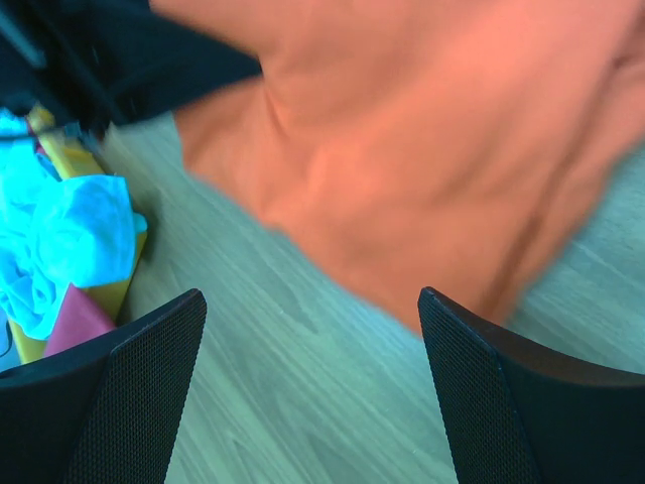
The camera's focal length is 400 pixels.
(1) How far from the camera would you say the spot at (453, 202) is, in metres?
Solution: 0.192 m.
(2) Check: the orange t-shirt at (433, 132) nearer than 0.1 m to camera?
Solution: No.
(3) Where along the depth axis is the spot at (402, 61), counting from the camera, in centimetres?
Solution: 19.1 cm.
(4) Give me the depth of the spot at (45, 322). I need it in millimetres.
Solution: 484 mm.
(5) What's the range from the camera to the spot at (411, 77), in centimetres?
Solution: 19.3 cm.
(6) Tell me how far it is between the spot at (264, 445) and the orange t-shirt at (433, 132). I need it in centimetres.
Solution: 25.5 cm.
